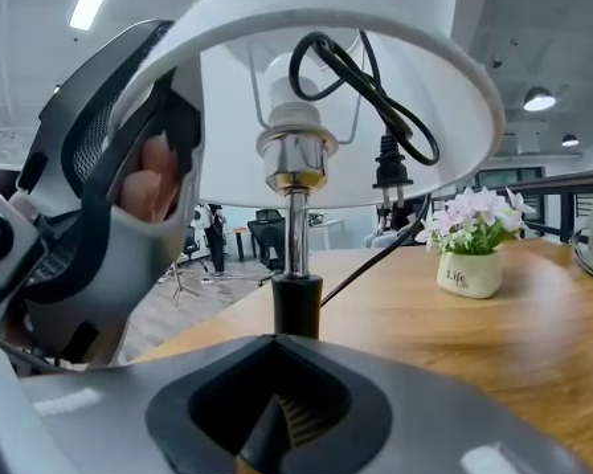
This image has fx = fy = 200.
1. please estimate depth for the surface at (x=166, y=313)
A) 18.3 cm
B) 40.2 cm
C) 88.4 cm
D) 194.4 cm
D)
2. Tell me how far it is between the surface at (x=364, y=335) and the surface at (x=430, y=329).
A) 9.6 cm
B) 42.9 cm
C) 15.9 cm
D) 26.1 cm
A)
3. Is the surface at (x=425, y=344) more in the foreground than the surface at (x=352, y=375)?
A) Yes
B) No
B)
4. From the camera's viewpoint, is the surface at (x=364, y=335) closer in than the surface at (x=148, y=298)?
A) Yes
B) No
A)
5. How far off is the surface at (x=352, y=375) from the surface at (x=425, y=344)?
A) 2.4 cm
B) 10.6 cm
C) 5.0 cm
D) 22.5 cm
D)
